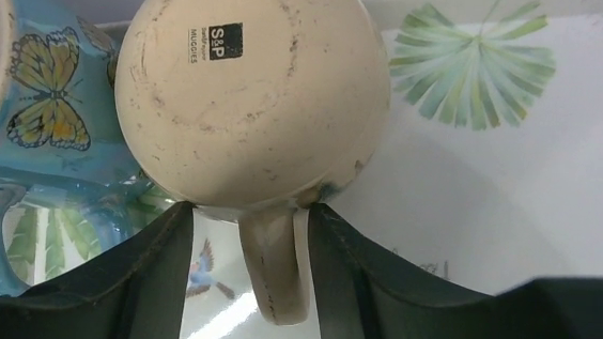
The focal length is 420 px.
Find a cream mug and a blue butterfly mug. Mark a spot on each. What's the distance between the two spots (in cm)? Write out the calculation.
Cream mug: at (252, 80), depth ≈ 11.4 cm
Blue butterfly mug: at (16, 108), depth ≈ 11.8 cm
Difference in the image plane ≈ 6.7 cm
Depth difference = 11.8 - 11.4 = 0.4 cm
Straight-line distance = √(difference in the image plane² + depth difference²) = √(6.7² + 0.4²) = 6.7 cm
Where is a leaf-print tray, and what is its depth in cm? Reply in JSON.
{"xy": [475, 64], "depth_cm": 19.2}
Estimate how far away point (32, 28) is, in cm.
12.6
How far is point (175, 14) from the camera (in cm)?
12.4
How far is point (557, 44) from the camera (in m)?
0.186
